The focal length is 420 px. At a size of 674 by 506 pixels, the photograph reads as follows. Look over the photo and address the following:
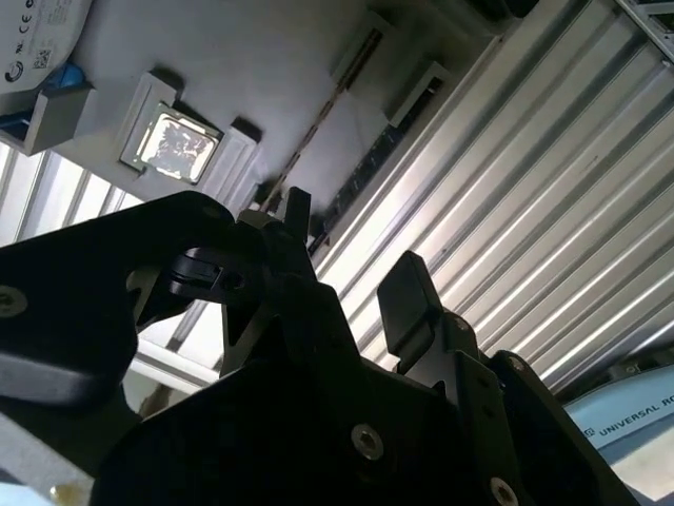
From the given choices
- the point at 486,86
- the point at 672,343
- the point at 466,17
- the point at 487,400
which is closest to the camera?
the point at 487,400

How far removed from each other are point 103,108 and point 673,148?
0.325m

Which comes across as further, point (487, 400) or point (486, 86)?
point (486, 86)

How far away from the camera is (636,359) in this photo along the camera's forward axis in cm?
31.7

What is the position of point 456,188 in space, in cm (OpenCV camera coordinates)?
(7.4, -3.9, 25.5)

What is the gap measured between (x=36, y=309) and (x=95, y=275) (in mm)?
12

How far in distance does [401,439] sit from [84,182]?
0.839ft

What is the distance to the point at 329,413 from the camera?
0.065 m

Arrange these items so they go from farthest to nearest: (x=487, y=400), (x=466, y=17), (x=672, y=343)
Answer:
(x=672, y=343), (x=466, y=17), (x=487, y=400)

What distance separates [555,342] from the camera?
316 mm

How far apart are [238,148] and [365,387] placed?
7.19 inches

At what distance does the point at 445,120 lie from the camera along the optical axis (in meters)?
0.235

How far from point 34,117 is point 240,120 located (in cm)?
9.5

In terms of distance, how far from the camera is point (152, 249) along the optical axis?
8.7cm

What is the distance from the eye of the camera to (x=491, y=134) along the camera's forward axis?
0.239 m

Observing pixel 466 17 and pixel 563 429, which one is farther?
pixel 466 17

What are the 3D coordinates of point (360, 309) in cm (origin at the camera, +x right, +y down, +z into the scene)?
(1.8, 4.1, 30.0)

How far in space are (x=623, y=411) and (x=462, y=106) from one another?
256 mm

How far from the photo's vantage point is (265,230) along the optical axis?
114mm

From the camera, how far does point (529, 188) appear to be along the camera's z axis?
255 mm

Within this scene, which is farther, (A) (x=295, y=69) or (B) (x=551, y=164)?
(B) (x=551, y=164)

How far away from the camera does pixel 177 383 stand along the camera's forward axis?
0.332 m

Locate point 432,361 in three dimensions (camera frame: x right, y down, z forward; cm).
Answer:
(2.5, 2.8, 10.8)
